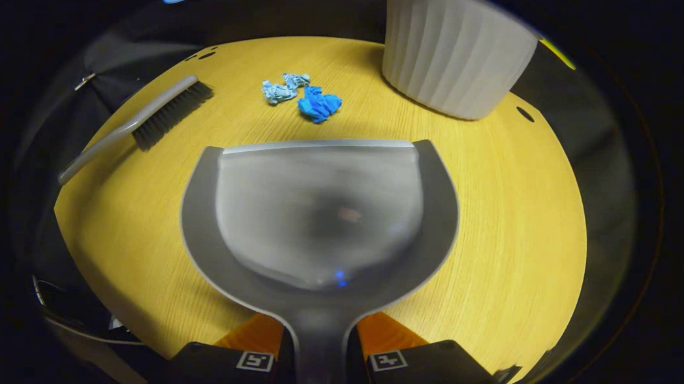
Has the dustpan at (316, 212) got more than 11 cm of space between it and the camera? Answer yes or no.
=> Yes.
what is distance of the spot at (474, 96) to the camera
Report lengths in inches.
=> 7.7 in, roughly.
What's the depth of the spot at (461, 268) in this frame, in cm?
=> Roughly 15.0 cm.
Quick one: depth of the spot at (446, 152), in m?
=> It's 0.214 m away.
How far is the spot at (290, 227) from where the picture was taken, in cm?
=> Depth: 15.5 cm.
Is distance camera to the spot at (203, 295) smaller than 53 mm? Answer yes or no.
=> No.
